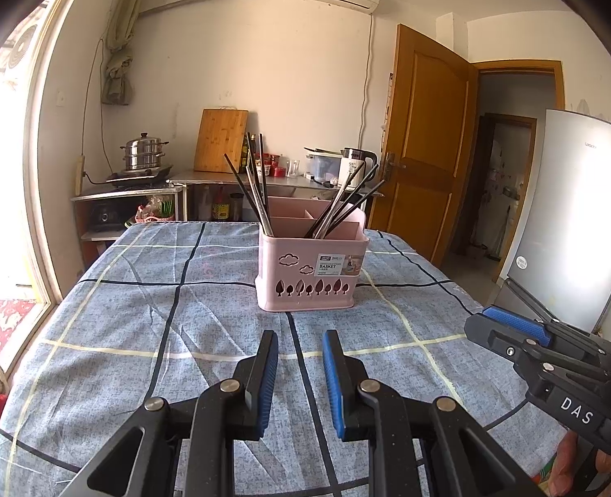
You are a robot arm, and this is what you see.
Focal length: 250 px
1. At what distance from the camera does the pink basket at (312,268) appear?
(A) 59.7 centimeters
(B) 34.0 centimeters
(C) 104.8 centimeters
(B)
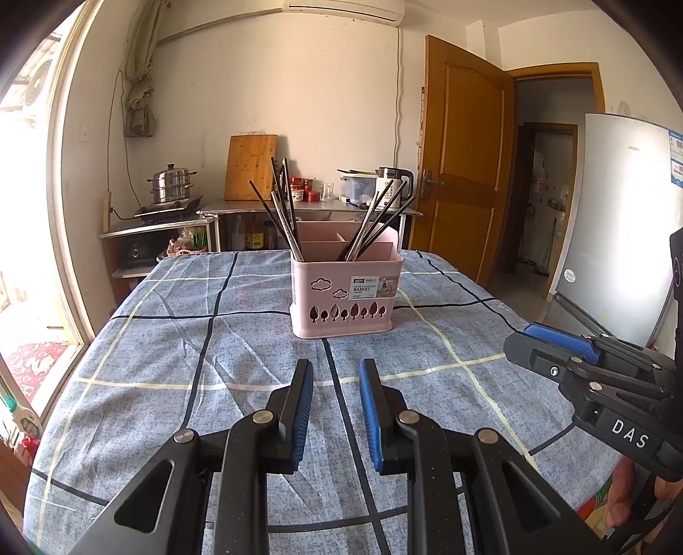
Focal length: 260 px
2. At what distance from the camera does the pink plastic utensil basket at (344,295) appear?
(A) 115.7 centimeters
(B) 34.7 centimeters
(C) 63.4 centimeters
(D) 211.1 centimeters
(B)
